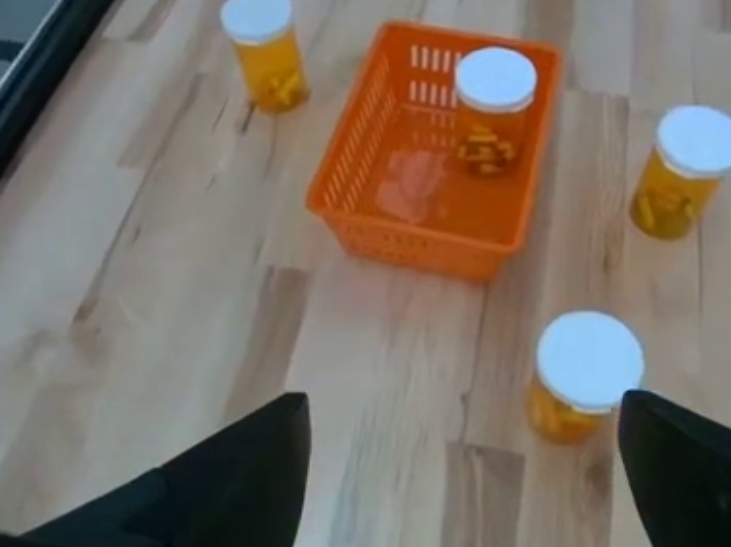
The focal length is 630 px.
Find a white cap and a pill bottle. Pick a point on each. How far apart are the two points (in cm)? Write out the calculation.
White cap: pixel (494, 76), depth ≈ 34.9 cm
Pill bottle: pixel (701, 138), depth ≈ 32.7 cm
Offset in the image plane ≈ 11.3 cm
Depth offset = 34.9 - 32.7 = 2.2 cm
Straight-line distance = √(offset in the image plane² + depth offset²) = √(11.3² + 2.2²) = 11.5 cm
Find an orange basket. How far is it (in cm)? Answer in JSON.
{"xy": [391, 225], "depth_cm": 31.9}
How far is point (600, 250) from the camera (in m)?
0.37
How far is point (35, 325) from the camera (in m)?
0.35
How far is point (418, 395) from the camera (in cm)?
33.2
